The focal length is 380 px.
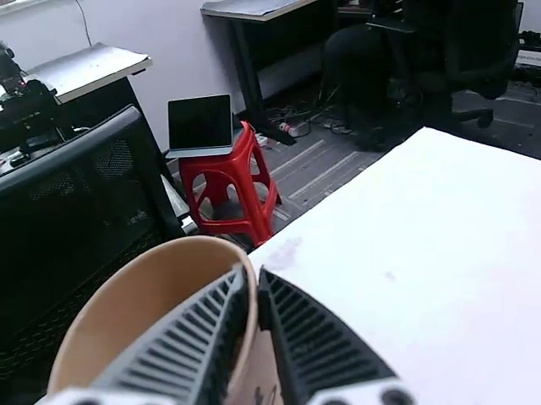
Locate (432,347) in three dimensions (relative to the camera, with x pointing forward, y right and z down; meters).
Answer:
(0.365, 0.153, 0.137)

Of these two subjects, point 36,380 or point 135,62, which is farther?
point 135,62

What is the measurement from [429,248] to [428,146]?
219 millimetres

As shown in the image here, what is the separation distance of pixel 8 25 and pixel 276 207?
4.146 feet

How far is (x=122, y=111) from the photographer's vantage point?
0.49 metres

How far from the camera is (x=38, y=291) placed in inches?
23.12

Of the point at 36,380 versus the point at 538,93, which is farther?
the point at 538,93

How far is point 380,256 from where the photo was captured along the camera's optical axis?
46.0 cm

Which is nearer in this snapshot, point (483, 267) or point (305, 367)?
point (305, 367)

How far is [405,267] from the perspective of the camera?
1.450 ft

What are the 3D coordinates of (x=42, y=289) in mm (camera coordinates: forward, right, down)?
(591, -352, 133)

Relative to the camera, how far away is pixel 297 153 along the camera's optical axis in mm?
1909

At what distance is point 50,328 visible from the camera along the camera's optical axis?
0.63 m

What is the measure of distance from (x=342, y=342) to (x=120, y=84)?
1.54m

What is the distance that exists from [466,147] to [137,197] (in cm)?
52.7

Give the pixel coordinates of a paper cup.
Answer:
(143,295)

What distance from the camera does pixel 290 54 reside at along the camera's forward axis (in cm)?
207.5

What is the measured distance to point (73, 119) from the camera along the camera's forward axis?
1.24 metres
